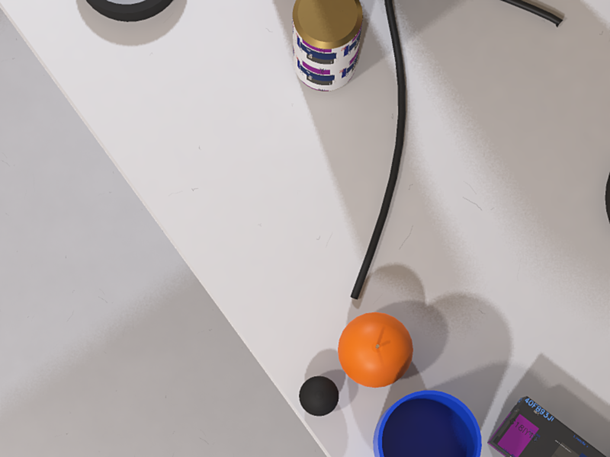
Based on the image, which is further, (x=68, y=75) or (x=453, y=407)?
(x=68, y=75)

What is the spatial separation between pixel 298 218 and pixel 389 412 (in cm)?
19.3

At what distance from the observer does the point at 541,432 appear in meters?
1.151

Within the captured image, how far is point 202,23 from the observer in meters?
1.243

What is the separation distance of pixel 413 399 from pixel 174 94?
322 millimetres

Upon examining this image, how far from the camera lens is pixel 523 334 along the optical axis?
120.1 centimetres

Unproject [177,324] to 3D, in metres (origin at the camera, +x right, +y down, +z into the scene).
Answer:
(-0.157, 0.118, 1.807)

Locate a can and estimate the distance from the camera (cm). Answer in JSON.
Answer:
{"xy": [326, 42], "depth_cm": 110.2}

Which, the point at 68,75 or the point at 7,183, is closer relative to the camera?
the point at 68,75

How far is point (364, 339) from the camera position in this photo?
114.6 centimetres

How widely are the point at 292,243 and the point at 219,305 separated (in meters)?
0.079

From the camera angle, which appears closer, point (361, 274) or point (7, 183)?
point (361, 274)

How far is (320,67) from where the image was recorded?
1.158 m

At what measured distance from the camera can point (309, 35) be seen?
3.618 ft

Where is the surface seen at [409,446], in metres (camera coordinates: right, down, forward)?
(0.084, 0.175, 1.182)

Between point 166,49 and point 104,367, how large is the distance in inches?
25.86

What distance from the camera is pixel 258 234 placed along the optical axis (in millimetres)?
1214

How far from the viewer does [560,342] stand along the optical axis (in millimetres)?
1200
